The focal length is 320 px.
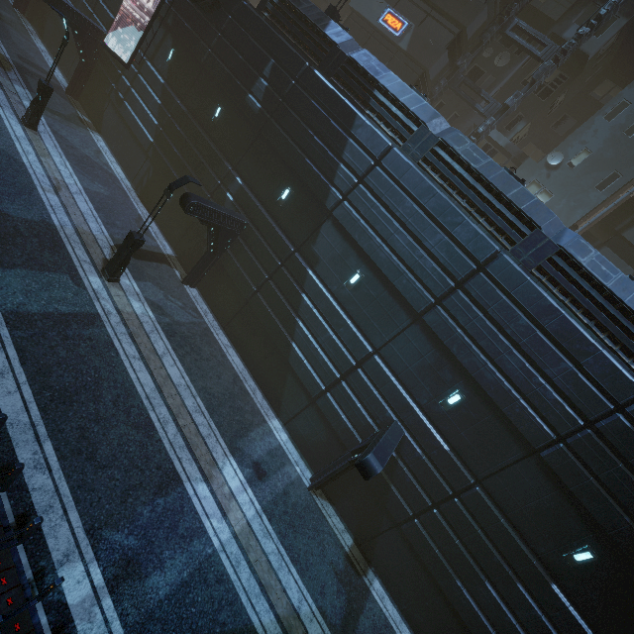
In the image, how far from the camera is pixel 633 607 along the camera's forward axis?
386 inches

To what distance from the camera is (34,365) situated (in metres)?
9.27

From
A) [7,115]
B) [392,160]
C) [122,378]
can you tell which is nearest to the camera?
[122,378]

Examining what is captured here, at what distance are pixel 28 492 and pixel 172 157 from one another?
17433 millimetres

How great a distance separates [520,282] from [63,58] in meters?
34.4

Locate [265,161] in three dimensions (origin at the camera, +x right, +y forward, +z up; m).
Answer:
(-2.54, 15.79, 7.72)

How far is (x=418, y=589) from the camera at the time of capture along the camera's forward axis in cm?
1263

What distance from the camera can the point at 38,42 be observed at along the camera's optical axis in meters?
24.5

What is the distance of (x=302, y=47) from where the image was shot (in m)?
15.2

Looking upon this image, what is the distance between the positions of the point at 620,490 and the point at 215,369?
15.1 m

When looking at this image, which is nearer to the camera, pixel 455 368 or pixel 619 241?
pixel 455 368

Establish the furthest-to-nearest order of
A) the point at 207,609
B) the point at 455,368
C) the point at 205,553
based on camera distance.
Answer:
the point at 455,368 → the point at 205,553 → the point at 207,609

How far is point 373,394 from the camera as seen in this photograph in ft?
43.3

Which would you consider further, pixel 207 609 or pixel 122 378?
pixel 122 378

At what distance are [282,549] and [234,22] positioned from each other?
24107mm

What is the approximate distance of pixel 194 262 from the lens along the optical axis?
17984 mm

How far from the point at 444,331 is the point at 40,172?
19.5 metres

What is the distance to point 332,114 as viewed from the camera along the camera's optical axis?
45.9ft

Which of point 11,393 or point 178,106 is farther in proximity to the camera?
point 178,106

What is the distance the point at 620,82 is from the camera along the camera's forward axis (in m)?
22.7

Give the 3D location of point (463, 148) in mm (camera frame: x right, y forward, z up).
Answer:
(5675, 12312, 6560)

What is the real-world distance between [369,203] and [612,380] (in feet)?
33.7

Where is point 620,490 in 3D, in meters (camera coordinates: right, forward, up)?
(9.35, 9.76, -5.35)
